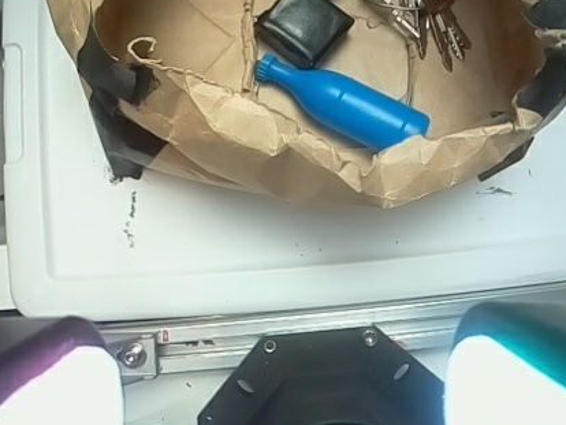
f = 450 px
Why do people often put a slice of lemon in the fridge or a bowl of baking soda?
They help absorb or mask unpleasant food smells.

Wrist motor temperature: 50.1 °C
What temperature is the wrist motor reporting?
50.1 °C

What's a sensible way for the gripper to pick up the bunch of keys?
Pinch several of the keys together gently and lift slowly so they don't snag on the paper.

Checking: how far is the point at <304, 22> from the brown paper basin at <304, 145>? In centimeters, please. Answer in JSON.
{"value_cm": 13.3}

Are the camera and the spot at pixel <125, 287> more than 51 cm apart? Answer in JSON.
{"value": false}

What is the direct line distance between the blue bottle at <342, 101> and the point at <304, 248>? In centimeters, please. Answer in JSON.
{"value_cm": 9.4}

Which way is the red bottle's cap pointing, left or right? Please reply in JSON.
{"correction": "the bottle is blue, not red", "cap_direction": "left"}

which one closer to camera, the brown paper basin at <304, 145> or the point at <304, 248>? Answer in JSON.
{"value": "brown paper basin"}

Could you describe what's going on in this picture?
A crumpled brown paper container with black patches sits on a white surface, holding a bottle, a bunch of keys and a dark, shiny, squarish item. Below it run a metal rail and a black bracket, with the two gripper fingers glowing brightly at the bottom corners.

